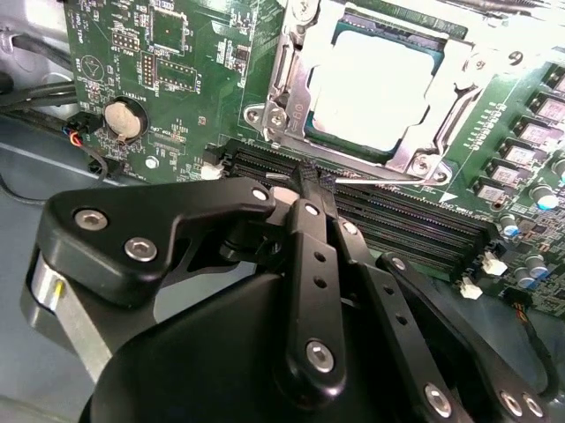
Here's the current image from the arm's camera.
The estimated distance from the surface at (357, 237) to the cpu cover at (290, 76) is 7.5 centimeters.
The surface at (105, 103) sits 18.4 centimeters from the camera.
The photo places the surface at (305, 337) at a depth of 6.5 centimeters.
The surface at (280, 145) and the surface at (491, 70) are 9.3 centimeters apart.
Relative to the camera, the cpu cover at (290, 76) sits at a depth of 14.8 centimeters.
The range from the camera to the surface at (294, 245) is 9.4 centimeters.
